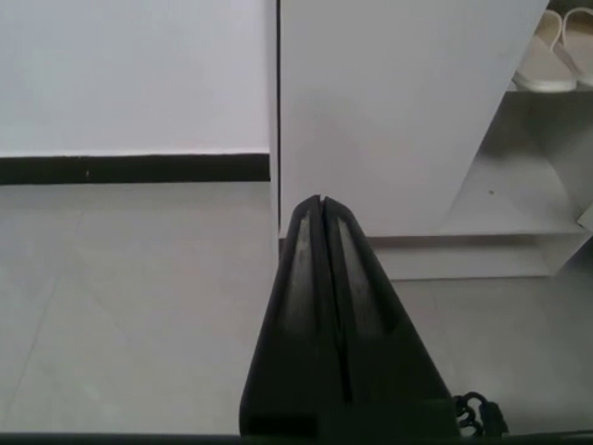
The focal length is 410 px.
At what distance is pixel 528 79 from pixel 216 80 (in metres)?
0.51

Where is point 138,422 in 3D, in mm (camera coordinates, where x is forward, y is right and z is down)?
(593, -241, 304)

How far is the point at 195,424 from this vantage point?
1.956 ft

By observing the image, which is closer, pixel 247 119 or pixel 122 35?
pixel 122 35

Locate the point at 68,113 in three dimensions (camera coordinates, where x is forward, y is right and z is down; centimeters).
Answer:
(76.6, -44.7, -21.4)

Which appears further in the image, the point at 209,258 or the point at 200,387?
the point at 209,258

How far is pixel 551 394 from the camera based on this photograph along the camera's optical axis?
664 mm

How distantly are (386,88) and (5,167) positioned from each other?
81.3 cm

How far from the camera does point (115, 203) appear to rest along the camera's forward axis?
851 millimetres

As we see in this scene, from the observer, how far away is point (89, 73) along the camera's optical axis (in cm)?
71.5

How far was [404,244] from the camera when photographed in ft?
2.59

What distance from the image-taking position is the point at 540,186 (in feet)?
2.42

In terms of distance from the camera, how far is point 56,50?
681mm

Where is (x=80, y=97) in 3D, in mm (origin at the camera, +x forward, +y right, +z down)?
(743, -410, -238)

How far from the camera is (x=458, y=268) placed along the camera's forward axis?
794mm

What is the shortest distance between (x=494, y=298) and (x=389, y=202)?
351 mm

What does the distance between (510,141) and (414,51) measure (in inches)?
18.86

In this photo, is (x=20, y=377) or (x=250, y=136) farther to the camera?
(x=250, y=136)

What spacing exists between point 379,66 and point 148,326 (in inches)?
22.02

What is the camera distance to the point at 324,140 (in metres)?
0.51

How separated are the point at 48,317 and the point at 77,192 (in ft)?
0.97
